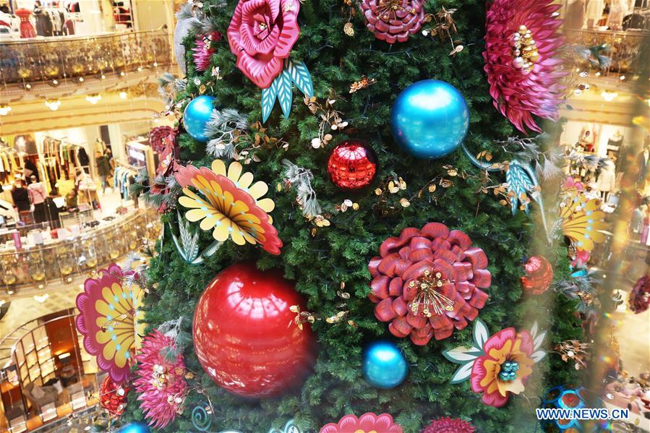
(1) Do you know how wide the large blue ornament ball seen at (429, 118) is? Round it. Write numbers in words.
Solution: forty-one centimetres
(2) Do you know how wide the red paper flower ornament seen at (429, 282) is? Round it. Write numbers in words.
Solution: sixty-eight centimetres
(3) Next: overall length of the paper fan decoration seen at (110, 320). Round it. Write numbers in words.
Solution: eighty-one centimetres
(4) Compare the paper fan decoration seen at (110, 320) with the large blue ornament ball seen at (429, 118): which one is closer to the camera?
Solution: the large blue ornament ball
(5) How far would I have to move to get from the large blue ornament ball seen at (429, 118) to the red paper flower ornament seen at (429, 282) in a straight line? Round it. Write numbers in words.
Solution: eighty-eight centimetres
